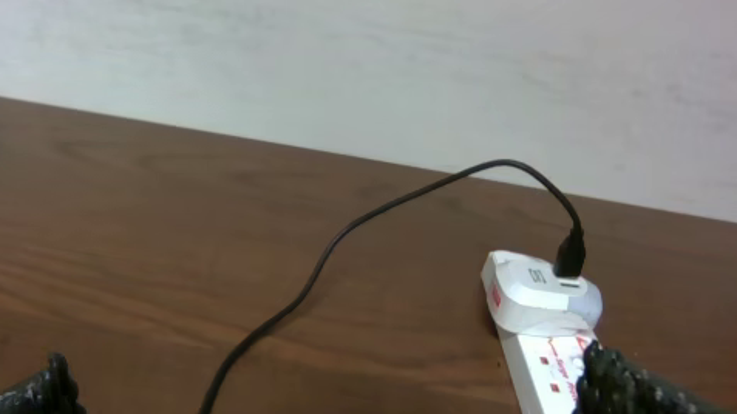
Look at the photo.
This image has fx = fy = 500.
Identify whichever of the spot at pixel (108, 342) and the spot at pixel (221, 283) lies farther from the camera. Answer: the spot at pixel (221, 283)
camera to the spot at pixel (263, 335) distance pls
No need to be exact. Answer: 33 cm
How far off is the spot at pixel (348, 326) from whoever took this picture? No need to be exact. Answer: 35 cm
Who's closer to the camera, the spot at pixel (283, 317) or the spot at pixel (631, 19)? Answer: the spot at pixel (283, 317)
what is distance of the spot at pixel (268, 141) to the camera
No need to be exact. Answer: 62 cm
